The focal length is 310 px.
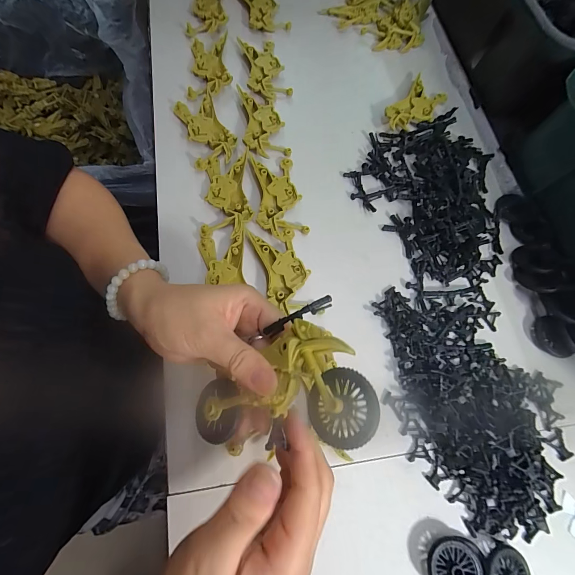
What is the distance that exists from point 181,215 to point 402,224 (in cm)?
23.1

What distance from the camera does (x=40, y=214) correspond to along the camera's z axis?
250 millimetres

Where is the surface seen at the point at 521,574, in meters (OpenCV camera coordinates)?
(0.169, 0.209, 0.264)

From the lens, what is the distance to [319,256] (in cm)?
31.5

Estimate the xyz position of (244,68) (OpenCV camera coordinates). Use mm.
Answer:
(-60, -296, 397)

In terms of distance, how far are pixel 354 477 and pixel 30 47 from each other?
944mm

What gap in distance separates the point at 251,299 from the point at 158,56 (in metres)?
0.37

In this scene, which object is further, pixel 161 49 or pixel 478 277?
pixel 161 49

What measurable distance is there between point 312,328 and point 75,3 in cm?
78.9

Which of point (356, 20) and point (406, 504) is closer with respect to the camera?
point (406, 504)

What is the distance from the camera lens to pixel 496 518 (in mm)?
273

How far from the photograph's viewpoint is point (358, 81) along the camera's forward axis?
0.39m

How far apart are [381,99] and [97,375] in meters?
0.50

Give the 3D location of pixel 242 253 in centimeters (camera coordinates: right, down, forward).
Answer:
(-4.6, -3.5, 30.4)

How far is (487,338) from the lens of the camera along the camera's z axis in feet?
1.04

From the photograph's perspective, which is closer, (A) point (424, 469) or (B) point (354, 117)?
(A) point (424, 469)

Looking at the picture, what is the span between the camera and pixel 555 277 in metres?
0.32

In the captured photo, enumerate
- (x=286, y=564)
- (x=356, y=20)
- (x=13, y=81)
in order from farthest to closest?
(x=13, y=81) → (x=356, y=20) → (x=286, y=564)

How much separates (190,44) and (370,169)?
296 mm

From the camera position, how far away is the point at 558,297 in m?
0.32

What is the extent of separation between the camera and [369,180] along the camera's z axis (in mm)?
347

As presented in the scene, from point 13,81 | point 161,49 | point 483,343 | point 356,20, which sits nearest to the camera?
point 483,343

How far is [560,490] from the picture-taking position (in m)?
0.29
